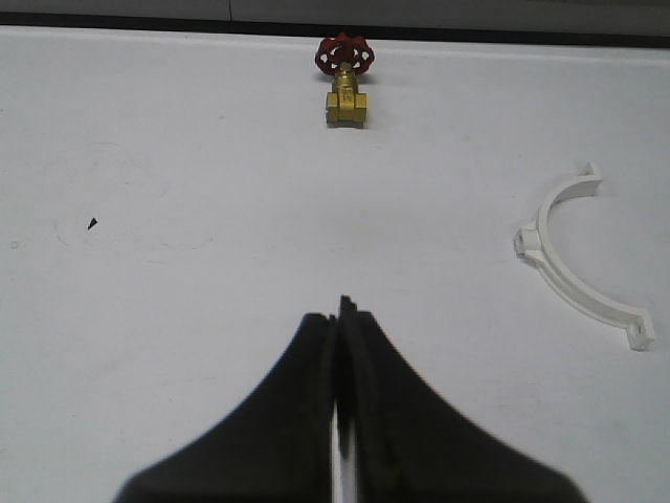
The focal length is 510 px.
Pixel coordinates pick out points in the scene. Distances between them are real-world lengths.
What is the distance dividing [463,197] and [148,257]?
0.242m

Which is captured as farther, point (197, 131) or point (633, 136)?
point (633, 136)

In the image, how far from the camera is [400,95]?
1.564 ft

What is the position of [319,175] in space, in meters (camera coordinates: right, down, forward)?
(-0.013, -0.043, 0.414)

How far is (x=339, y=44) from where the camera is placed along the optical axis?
0.446 meters

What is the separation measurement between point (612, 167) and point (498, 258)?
0.149 m

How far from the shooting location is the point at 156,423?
0.298m

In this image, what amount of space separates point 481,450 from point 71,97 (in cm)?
47.3

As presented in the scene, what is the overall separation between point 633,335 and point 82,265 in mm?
374

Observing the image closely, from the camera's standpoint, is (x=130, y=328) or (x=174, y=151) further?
(x=174, y=151)

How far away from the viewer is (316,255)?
0.371 metres

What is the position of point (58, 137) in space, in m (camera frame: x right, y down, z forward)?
(-0.224, -0.073, 0.418)

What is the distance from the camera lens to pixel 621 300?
365 millimetres

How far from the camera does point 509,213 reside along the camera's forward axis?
1.326 ft

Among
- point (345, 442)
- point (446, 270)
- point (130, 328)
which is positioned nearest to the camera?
point (345, 442)

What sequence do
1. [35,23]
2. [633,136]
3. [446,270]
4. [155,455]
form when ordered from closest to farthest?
[155,455] < [446,270] < [633,136] < [35,23]

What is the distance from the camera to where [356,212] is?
395 mm

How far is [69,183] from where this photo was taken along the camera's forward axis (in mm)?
392

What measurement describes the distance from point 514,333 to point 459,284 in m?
0.048

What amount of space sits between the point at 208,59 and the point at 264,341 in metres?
0.290

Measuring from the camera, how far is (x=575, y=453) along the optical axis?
0.303 metres

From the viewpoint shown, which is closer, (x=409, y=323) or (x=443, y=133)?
(x=409, y=323)

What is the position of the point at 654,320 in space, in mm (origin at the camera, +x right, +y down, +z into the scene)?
(220, 63, 357)
